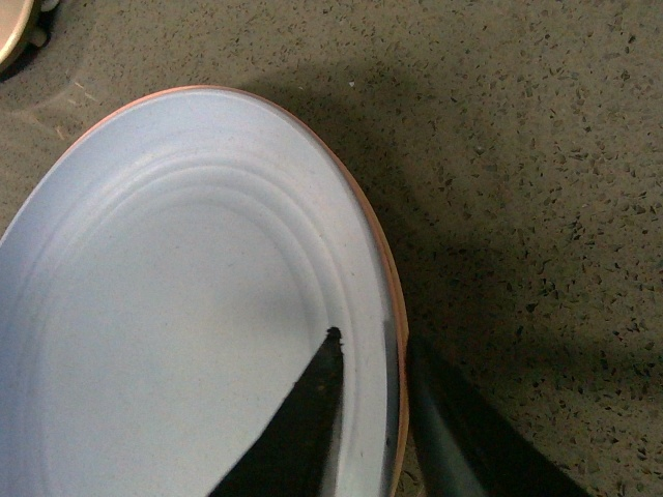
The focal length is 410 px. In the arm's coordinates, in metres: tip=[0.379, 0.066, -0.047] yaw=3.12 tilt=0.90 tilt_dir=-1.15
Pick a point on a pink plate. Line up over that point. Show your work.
Pink plate: pixel (385, 259)
Spot straight below the gripper: (370, 346)
Offset right in the image ≈ 0.004 m
Offset up in the image ≈ 0.023 m
Image right, in the arm's axes = (cos(yaw), sin(yaw)) = (cos(3.12), sin(3.12)) = (-1.000, 0.022)
Image up, in the arm's axes = (-sin(yaw), cos(yaw)) = (-0.022, -1.000)
Move = offset right × image right + offset up × image up = 0.004 × (-1.000, 0.022) + 0.023 × (-0.022, -1.000) = (-0.005, -0.023) m
Target = tip + move = (0.379, 0.066) + (-0.005, -0.023) = (0.374, 0.043) m
Length of the move = √((-0.005)² + (-0.023)²) = 0.024 m
Lined up to begin with (within 0.02 m)? 0.024 ≥ 0.02, so no
